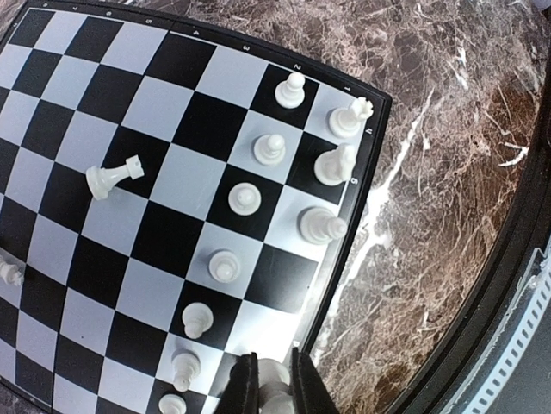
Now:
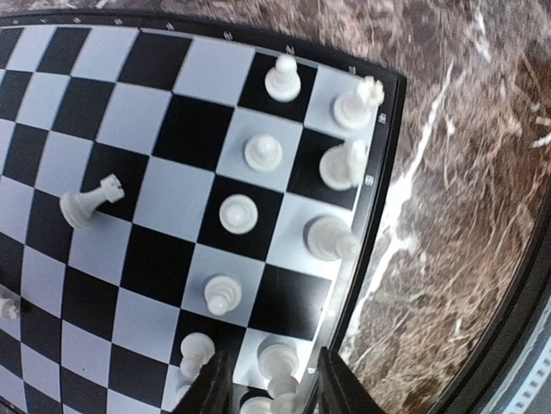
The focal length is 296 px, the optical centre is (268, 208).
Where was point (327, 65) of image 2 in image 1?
[327, 84]
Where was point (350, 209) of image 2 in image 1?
[337, 204]
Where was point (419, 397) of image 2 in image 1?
[390, 382]
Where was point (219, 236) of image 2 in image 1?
[226, 217]
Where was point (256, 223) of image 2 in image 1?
[259, 208]
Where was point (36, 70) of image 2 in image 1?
[65, 53]
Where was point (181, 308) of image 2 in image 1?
[185, 279]
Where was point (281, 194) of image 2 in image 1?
[281, 185]
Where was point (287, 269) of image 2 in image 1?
[281, 249]
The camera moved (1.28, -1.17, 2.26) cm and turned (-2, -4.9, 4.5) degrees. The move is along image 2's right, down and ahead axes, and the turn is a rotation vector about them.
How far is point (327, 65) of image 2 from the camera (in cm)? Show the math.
In image 1: (327, 84)
Lens distortion: too large to triangulate
Estimated depth ≈ 13.0 cm
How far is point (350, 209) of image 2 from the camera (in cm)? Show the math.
In image 1: (337, 204)
Lens distortion: small
Corrected for the turn = (337, 204) rotated by (2, 4.9, -4.5) degrees = (363, 187)
Parallax in y = 187 - 209 = -22 px
Pixels from centre = 187 - 208 = -21 px
Depth = (focal length * move down - pixels from centre * move ahead) / parallax = (296 * (-1.17) - (-21) * 2.26) / (-22) = (-346.32 - (-47.46)) / (-22) = -298.86 / (-22) = 13.6 cm
